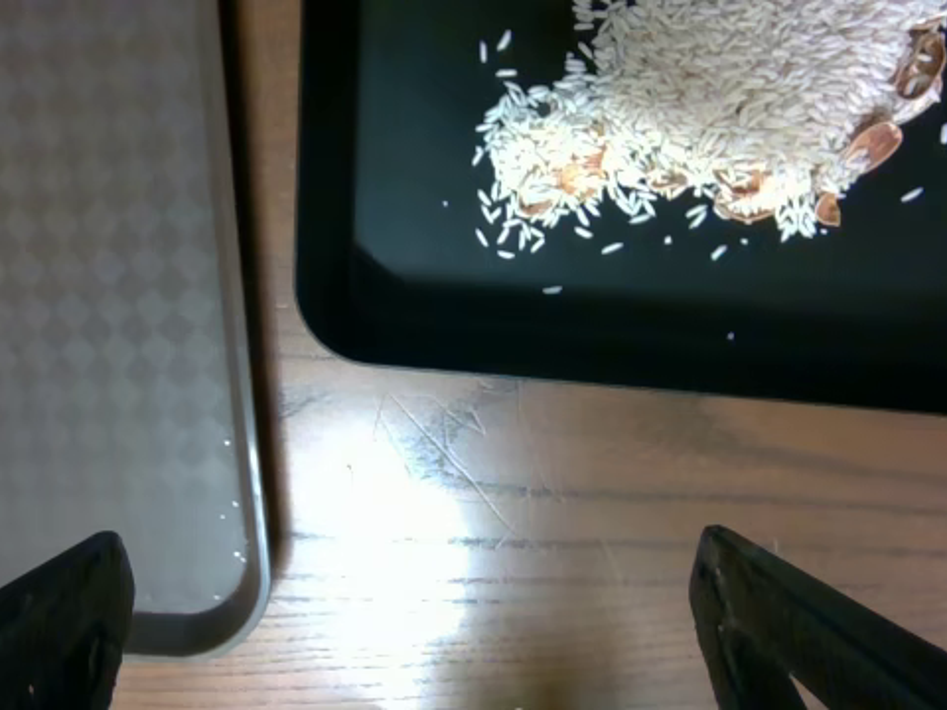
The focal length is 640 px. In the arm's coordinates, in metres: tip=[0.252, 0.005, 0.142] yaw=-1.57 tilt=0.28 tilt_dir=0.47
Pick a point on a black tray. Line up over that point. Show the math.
Black tray: at (874, 314)
Going straight down, the gripper lands at: (451, 370)
Offset right in the image ≈ 0.146 m
Offset up in the image ≈ 0.026 m
Image right, in the arm's axes = (cos(yaw), sin(yaw)) = (cos(-1.57), sin(-1.57)) = (0.001, -1.000)
Image up, in the arm's axes = (-sin(yaw), cos(yaw)) = (1.000, 0.001)
Move = offset right * image right + offset up * image up = 0.146 * (0.001, -1.000) + 0.026 * (1.000, 0.001) = (0.026, -0.146) m
Goal = tip + move = (0.252, 0.005) + (0.026, -0.146) = (0.278, -0.141) m
Distance to move = sqrt(0.026^2 + (-0.146)^2) = 0.148 m
Lined up before moving (within 0.02 m)? 0.148 >= 0.02, so no
